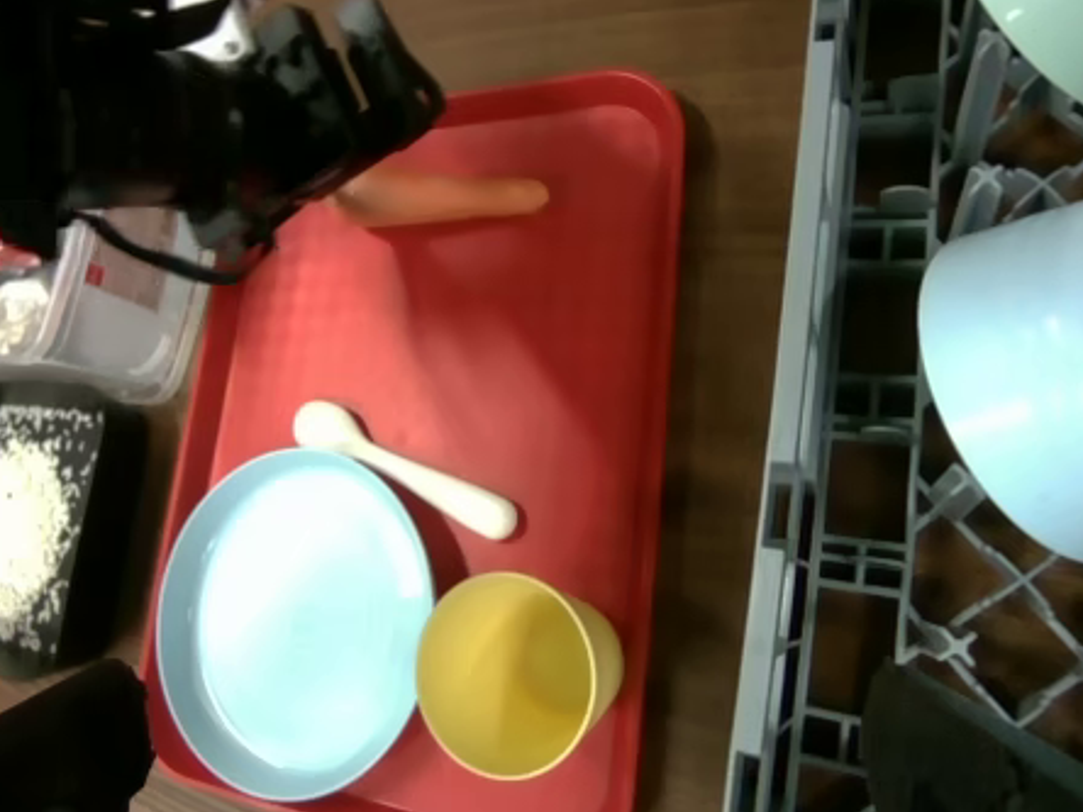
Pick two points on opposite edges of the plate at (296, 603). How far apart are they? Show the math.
True size ≈ 18.4 cm
Opposite edges: (263, 795), (322, 452)
Size in the image = √((322 − 263)² + (795 − 452)²) = 348 px
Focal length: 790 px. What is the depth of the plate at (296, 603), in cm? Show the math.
Depth = focal length × true size ÷ size in the image = 790 × 18.4 ÷ 348 = 41.8 cm
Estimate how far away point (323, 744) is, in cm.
42.1
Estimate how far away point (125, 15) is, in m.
0.245
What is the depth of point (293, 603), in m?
0.448
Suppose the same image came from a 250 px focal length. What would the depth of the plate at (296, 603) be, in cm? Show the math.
Depth = focal length × true size ÷ size in the image = 250 × 18.4 ÷ 348 = 13.2 cm
